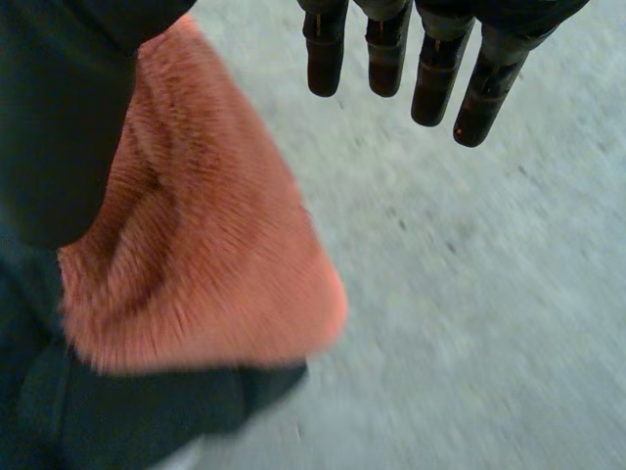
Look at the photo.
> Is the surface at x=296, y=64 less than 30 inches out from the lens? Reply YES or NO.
YES
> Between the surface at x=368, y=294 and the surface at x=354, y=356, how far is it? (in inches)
approximately 3.6 inches
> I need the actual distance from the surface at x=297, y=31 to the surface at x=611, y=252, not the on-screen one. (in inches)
approximately 21.0 inches
